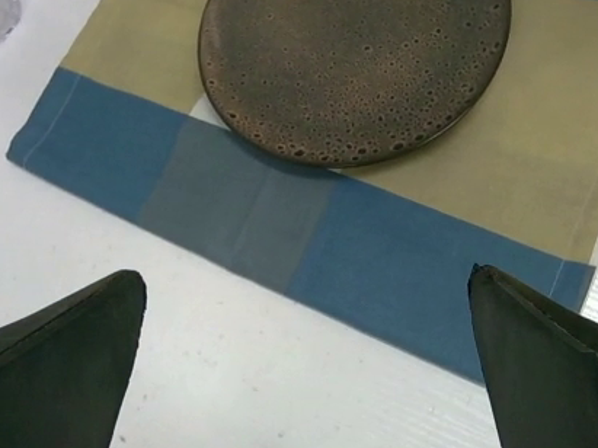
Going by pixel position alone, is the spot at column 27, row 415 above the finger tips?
No.
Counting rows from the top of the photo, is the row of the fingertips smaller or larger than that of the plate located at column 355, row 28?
The row number is larger for the fingertips.
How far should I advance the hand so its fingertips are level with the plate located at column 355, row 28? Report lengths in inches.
12.4 in or so.
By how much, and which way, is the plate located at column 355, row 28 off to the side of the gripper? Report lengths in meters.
Just about 0.030 m to the right.
